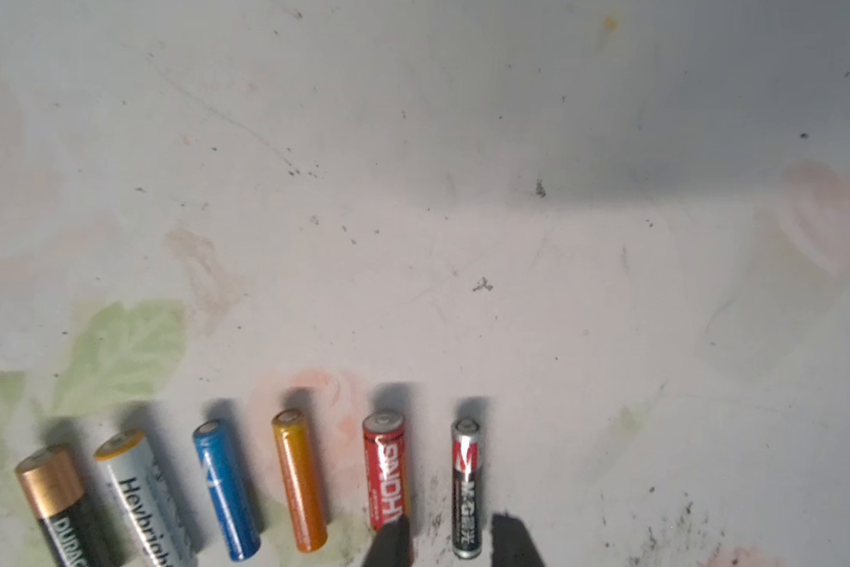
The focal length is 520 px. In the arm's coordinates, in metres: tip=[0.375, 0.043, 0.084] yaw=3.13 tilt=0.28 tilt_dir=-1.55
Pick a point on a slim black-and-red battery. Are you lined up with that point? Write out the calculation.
Slim black-and-red battery: pixel (464, 431)
Where the gripper would land: (439, 363)
Error right in the picture ≈ 0.008 m
Error up in the picture ≈ -0.018 m
Picture right, in the arm's axes = (cos(yaw), sin(yaw)) = (cos(3.13), sin(3.13)) = (-1.000, 0.012)
Picture up, in the arm's axes = (-sin(yaw), cos(yaw)) = (-0.012, -1.000)
Move = error right * picture right + error up * picture up = 0.008 * (-1.000, 0.012) + (-0.018) * (-0.012, -1.000) = (-0.008, 0.018) m
Goal = tip + move = (0.375, 0.043) + (-0.008, 0.018) = (0.367, 0.061) m
Distance to move = sqrt((-0.008)^2 + 0.018^2) = 0.01970 m
Lined up (within 0.02 m)? 0.01970 < 0.02, so yes
